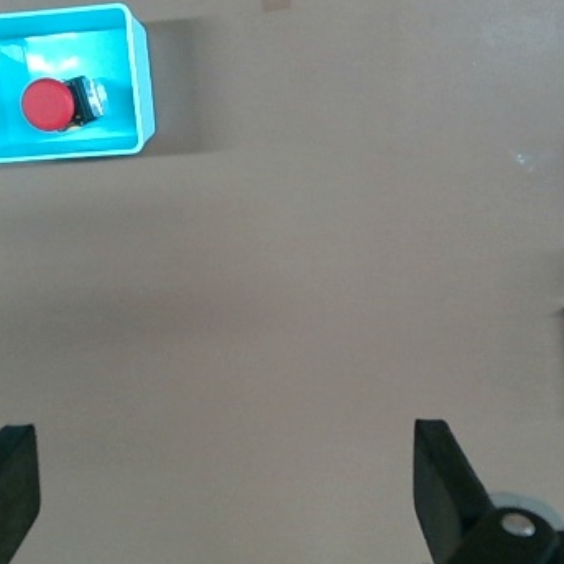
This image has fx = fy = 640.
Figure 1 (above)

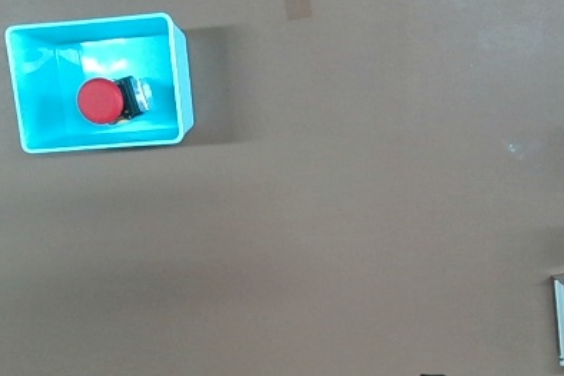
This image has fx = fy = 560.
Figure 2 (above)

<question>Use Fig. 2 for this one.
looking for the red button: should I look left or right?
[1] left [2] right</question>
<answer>[1] left</answer>
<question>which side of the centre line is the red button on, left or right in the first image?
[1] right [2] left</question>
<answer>[2] left</answer>
